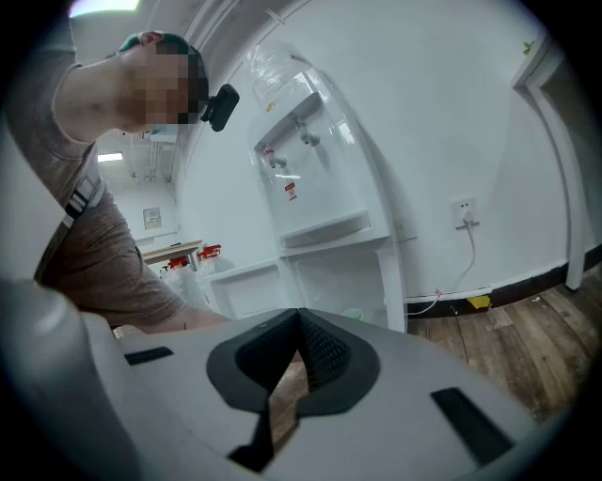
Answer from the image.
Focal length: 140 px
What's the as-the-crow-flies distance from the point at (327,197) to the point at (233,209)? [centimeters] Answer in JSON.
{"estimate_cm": 97.8}
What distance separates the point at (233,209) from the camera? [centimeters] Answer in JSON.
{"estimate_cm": 107.0}
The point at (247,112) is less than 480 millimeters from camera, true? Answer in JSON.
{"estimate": false}
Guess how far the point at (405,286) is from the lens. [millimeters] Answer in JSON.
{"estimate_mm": 446}
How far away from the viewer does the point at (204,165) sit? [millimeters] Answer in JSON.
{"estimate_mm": 1399}
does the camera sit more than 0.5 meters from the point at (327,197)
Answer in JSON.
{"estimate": false}
